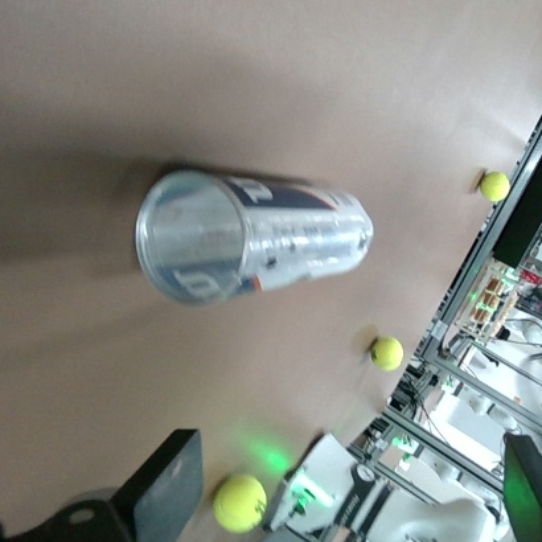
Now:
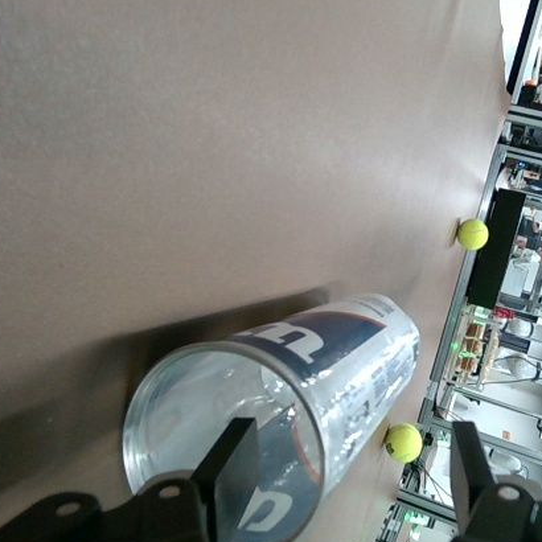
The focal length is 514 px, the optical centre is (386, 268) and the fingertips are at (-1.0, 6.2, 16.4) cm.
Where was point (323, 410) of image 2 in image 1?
[252, 231]
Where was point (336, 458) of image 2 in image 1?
[255, 260]
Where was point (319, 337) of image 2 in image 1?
[270, 193]
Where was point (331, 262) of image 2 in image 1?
[318, 161]
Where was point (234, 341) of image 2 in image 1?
[214, 176]
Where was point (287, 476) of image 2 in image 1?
[224, 274]
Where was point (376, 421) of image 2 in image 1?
[303, 266]
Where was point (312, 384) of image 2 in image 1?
[249, 213]
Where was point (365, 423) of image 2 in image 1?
[288, 254]
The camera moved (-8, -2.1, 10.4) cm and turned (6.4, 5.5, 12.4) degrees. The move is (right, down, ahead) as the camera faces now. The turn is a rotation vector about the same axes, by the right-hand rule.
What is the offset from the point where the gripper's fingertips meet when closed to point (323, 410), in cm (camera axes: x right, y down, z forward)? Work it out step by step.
Match in image 1: (252, 231)
Lens distortion: small
Without the rotation = (252, 231) rotated by (-6.4, -5.5, -12.4) degrees = (199, 324)
Parallax in x = 199 − 323 = -124 px
Pixels from centre = 199 − 386 = -187 px
Depth = (focal length × move right − pixels from centre × move ahead) / parallax = (514 × (-8) − (-187) × 10.4) / (-124) = (-4112 − (-1944.8)) / (-124) = -2167.2 / (-124) = 17.5 cm
Right of the camera = (x − centre x) × depth / focal length = (323 − 386) × 17.5 / 514 = -2.1 cm
Down from the camera = (y − centre y) × depth / focal length = (410 − 268) × 17.5 / 514 = 4.8 cm
Offset = (right, down, depth) − fingertips = (-2.1, 4.8, 17.5) − (-1.0, 6.2, 16.4) = (-1.1, -1.4, 1.1) cm
Between the fingers? maybe
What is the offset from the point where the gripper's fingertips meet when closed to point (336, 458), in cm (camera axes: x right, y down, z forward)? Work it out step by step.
Match in image 1: (255, 260)
Lens distortion: small
Without the rotation = (255, 260) rotated by (-6.4, -5.5, -12.4) degrees = (208, 353)
Parallax in x = 208 − 336 = -128 px
Pixels from centre = 208 − 386 = -178 px
Depth = (focal length × move right − pixels from centre × move ahead) / parallax = (514 × (-8) − (-178) × 10.4) / (-128) = (-4112 − (-1851.2)) / (-128) = -2260.8 / (-128) = 17.7 cm
Right of the camera = (x − centre x) × depth / focal length = (336 − 386) × 17.7 / 514 = -1.7 cm
Down from the camera = (y − centre y) × depth / focal length = (458 − 268) × 17.7 / 514 = 6.5 cm
Offset = (right, down, depth) − fingertips = (-1.7, 6.5, 17.7) − (-1.0, 6.2, 16.4) = (-0.7, 0.3, 1.3) cm
Between the fingers? maybe
